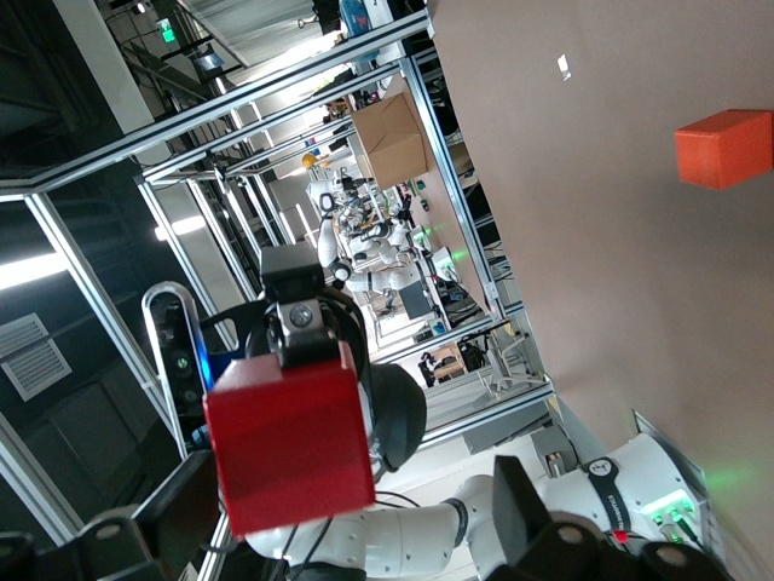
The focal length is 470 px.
Operator: If x runs from the photo's left edge rightward, is the orange cube near (725, 148)'s x minus the red block near (290, 441)'s x positive?
Robot: yes
Operator: Horizontally speaking, is the orange cube near (725, 148) between the red block near (290, 441) and the right edge of the image?
Robot: yes
Operator: Would a line sliding down from the top of the photo reach the orange cube near (725, 148) before the red block near (290, 441)?
Robot: yes
